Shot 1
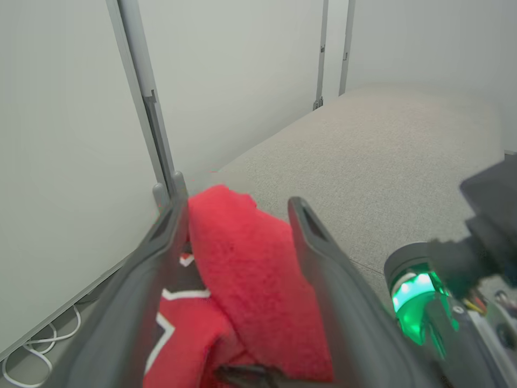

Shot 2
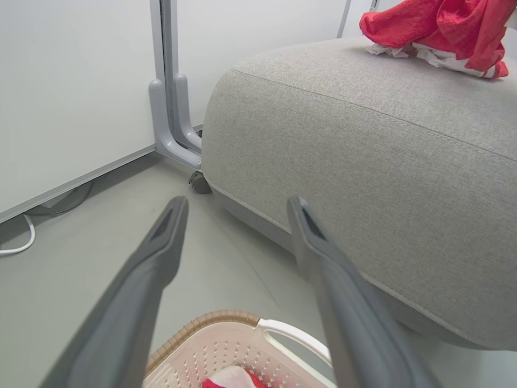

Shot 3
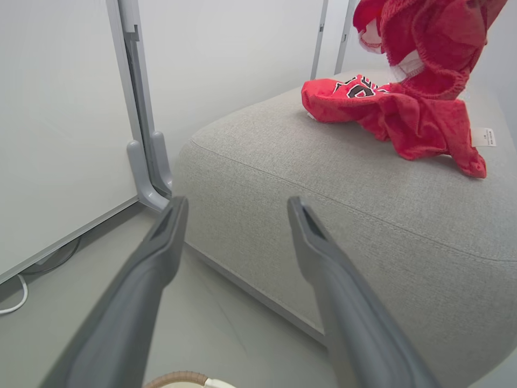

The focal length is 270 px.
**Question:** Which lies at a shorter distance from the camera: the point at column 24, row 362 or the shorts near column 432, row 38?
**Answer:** The shorts near column 432, row 38

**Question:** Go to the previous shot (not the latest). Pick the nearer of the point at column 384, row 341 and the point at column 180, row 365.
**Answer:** The point at column 384, row 341

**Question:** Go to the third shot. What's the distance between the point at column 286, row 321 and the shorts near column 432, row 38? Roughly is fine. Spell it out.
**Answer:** Five hundred twenty-five millimetres

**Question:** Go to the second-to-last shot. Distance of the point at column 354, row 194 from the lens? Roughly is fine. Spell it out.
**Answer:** Three hundred thirty-five millimetres

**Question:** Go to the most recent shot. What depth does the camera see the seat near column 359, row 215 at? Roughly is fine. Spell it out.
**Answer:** Three hundred twenty-two millimetres

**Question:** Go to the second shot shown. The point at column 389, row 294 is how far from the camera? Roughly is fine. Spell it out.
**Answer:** Three hundred seventy-three millimetres

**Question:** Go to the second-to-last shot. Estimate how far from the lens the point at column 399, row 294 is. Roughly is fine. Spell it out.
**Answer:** Three hundred sixty-two millimetres

